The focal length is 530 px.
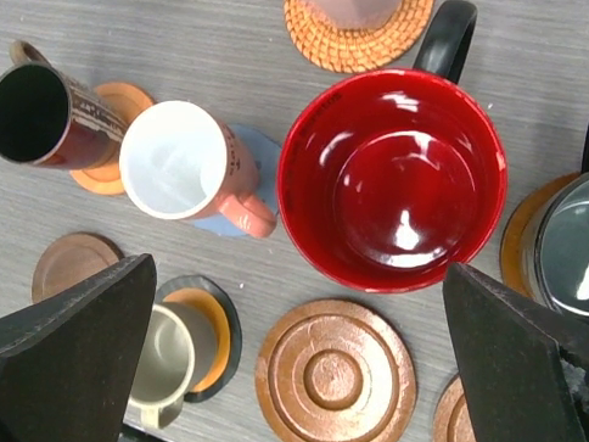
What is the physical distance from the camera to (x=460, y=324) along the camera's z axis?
5.26 inches

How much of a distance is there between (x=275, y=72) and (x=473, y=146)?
17.6 centimetres

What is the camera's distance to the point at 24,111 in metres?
0.365

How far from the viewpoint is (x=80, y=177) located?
42.1 centimetres

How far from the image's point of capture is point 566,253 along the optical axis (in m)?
0.312

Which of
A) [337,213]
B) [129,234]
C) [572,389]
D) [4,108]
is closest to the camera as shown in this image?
[572,389]

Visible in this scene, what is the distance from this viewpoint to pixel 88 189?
0.426 m

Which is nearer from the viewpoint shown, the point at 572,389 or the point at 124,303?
the point at 572,389

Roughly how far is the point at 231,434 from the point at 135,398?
0.080 m

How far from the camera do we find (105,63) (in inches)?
16.94

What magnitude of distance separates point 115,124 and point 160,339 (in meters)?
0.158

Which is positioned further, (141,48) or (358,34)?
(141,48)

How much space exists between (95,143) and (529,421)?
0.331m

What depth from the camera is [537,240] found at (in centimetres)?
24.3

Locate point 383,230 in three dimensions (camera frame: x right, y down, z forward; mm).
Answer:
(57, 6, 336)

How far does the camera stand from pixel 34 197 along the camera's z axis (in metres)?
0.442

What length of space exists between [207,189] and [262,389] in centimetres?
14.9

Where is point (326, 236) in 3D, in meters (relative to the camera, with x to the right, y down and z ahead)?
(0.018, 0.009, 0.290)

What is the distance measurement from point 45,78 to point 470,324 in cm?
32.3

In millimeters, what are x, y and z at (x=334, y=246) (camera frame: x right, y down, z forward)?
(22, 14, 293)

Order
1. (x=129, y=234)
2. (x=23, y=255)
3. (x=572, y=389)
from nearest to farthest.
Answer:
(x=572, y=389) < (x=129, y=234) < (x=23, y=255)

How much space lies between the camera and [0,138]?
0.347 metres

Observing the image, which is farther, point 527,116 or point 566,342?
point 527,116
